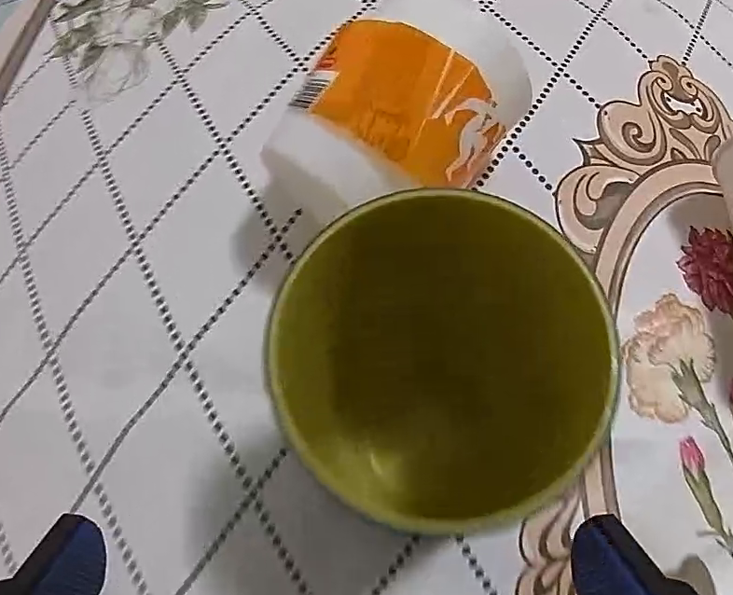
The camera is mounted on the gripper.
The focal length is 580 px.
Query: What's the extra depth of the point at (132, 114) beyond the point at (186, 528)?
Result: 8.8 cm.
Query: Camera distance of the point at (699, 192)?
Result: 24.2 cm.
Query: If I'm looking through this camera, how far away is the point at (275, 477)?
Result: 20.2 cm.
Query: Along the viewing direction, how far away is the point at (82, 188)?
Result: 26.6 cm.
